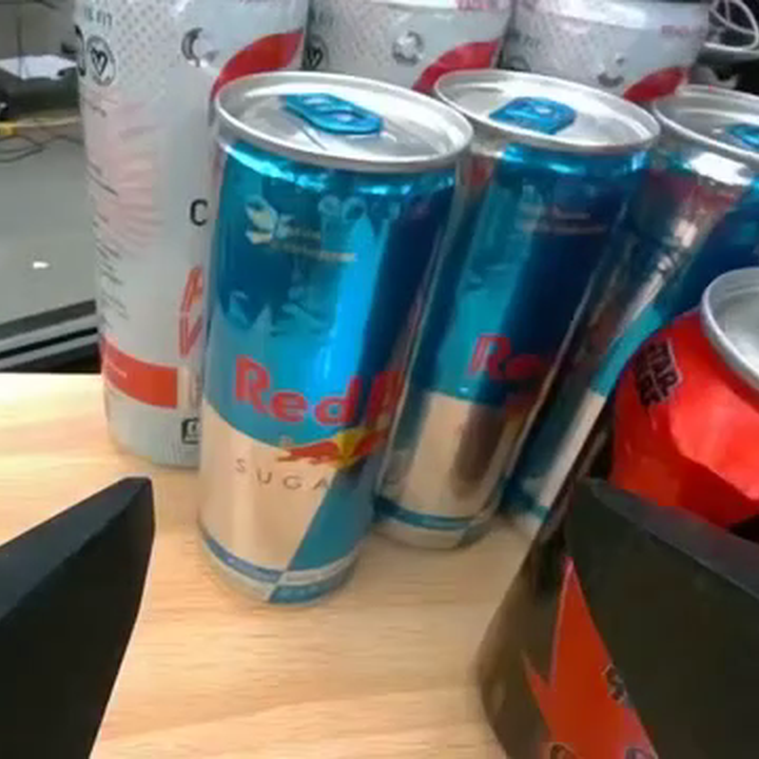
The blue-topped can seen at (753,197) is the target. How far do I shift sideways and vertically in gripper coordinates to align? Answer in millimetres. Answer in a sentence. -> To center the blue-topped can seen at (753,197) on the tool axis, the gripper moves 91 mm to the right and 44 mm up.
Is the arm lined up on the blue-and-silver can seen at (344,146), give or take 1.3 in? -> no
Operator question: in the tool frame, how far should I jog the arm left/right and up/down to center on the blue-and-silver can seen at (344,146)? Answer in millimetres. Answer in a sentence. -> The in-plane displacement from the gripper axis to the blue-and-silver can seen at (344,146) amounts to 1 mm to the left and 54 mm up.
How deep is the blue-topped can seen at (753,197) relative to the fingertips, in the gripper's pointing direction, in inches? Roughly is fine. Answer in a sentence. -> To be level with the blue-topped can seen at (753,197), the gripper must still advance 2 in.
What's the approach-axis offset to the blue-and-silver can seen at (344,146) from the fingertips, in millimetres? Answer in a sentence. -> Moving straight along its axis, the tool tip reaches the level of the blue-and-silver can seen at (344,146) after 37 mm.
